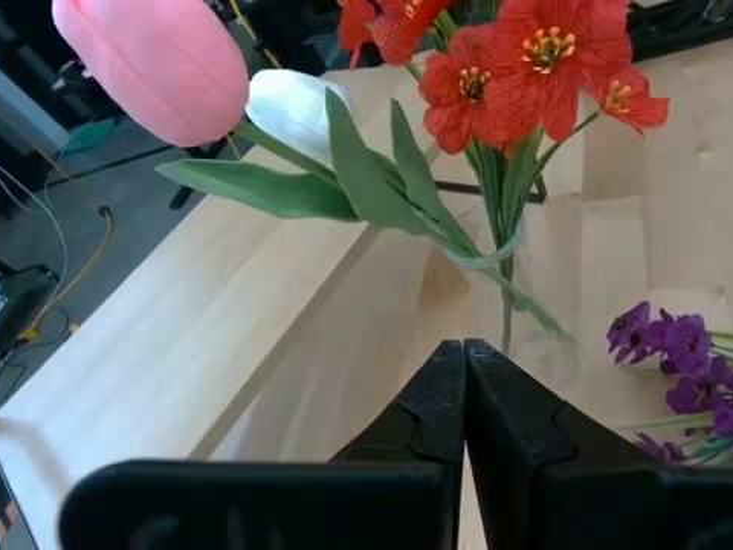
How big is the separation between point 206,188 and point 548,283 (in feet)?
0.968

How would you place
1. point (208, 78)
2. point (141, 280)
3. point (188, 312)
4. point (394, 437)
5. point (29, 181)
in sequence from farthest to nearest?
point (29, 181)
point (141, 280)
point (188, 312)
point (208, 78)
point (394, 437)

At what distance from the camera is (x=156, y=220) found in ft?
9.746

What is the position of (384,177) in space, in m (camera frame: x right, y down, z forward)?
(0.007, -0.039, 0.198)

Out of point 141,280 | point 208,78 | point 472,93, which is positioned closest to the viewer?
point 208,78

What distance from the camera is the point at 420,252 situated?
19.38 inches

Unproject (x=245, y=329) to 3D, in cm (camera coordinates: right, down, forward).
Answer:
(-7.1, 3.2, 29.9)

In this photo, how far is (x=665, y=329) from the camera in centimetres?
26.4

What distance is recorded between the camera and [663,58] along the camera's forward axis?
502 millimetres

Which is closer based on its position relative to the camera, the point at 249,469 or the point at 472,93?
the point at 249,469

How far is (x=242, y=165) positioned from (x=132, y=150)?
419.7 cm

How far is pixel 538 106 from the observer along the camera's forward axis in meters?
0.147

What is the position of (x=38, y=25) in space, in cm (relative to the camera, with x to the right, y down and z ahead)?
(-239.9, -183.6, 381.0)

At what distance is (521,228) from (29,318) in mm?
3251

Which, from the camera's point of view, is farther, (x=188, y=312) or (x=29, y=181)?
(x=29, y=181)

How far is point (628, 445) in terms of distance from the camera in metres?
0.060

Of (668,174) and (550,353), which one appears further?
(668,174)

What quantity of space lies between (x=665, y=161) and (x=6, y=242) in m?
4.445

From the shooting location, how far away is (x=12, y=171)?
3.824m

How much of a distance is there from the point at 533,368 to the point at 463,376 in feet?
0.969

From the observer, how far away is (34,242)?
140.14 inches

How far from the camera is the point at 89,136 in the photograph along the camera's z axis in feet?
14.651

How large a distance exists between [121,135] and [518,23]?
187.56 inches
